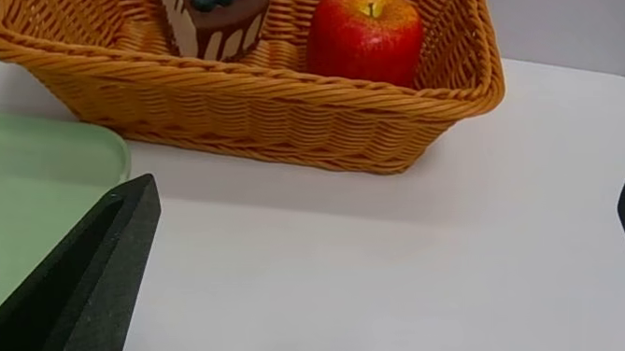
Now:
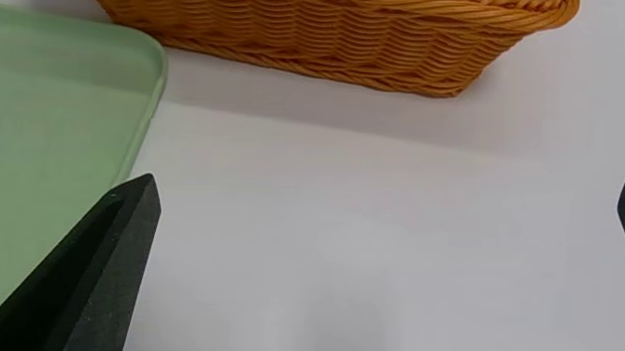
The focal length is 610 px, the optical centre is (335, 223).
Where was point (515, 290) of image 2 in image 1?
out of view
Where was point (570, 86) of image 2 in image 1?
[509, 155]
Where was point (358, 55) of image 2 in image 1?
[308, 142]
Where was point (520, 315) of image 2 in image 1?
out of view
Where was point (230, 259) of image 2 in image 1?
[194, 343]
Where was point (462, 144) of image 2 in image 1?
[411, 217]
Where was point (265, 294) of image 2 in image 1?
out of view
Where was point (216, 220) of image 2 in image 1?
[180, 307]
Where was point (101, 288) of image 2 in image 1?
on the gripper
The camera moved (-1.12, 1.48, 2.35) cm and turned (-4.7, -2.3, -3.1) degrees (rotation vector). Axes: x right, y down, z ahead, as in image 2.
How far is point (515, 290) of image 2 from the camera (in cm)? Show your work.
In image 1: out of view, so can't triangulate
Depth by eye ≈ 30.4 cm
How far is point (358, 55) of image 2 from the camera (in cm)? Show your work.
In image 1: (308, 142)
Lens distortion: small
With the camera's turn undone = (308, 142) rotated by (4.7, 2.3, 3.1) degrees = (338, 90)
Shift in y = 90 − 55 = 35 px
Pixels from centre = 90 − 223 = -133 px
Depth = (focal length × move down − pixels from centre × move ahead) ÷ shift = (610 × 1.48 − (-133) × 2.35) ÷ 35 = (902.8 − (-312.55)) ÷ 35 = 1215.35 ÷ 35 = 34.7 cm
